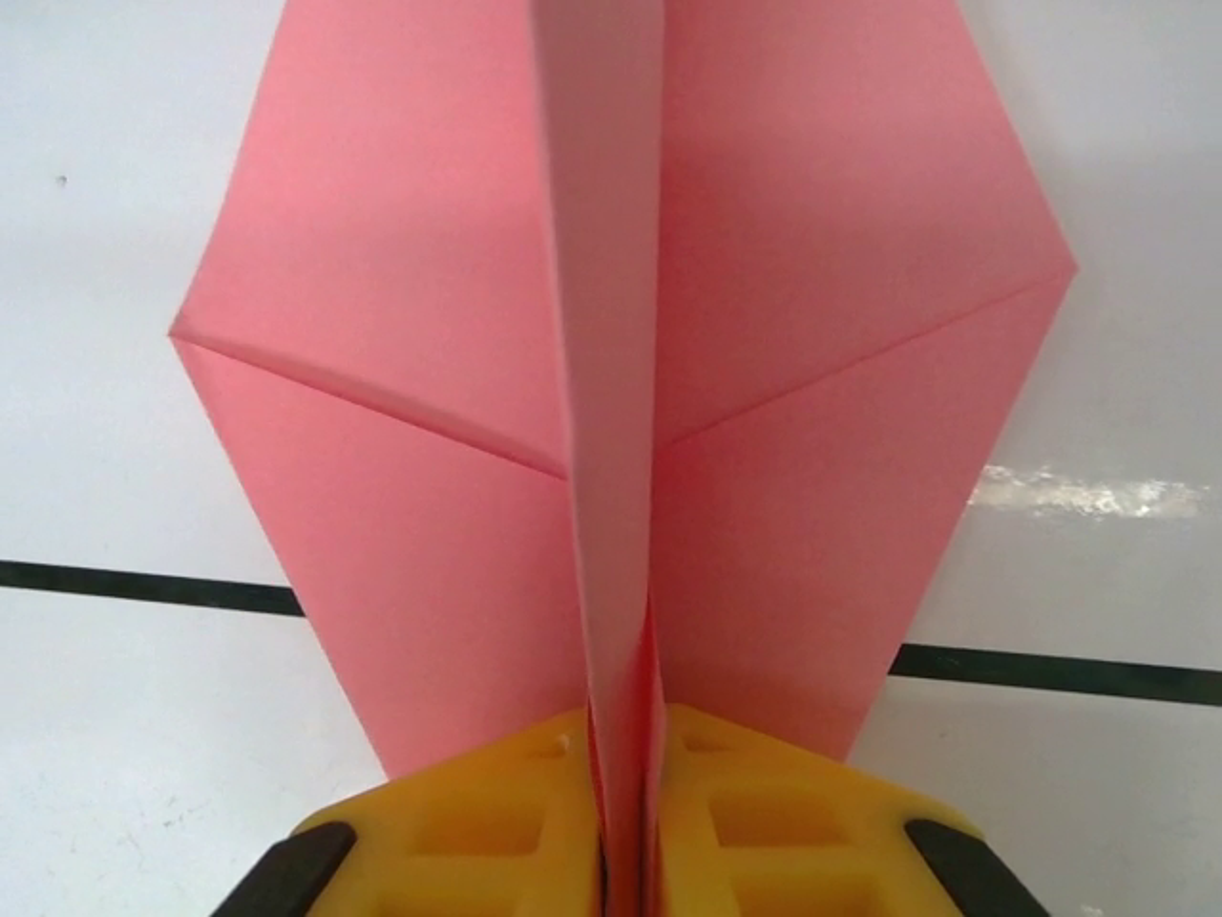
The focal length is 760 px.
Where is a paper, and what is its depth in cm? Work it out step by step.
Position in the image: (600, 323)
Edge pixels: (228, 196), (948, 535)
Span in the image = √((948 − 228)² + (535 − 196)²) = 796 px
True span ≈ 10.3 cm
Depth = focal length × true span / span in the image = 760 × 10.3 / 796 = 9.8 cm
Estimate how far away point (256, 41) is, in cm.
10.0
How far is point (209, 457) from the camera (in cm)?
10.5
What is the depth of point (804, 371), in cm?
8.9
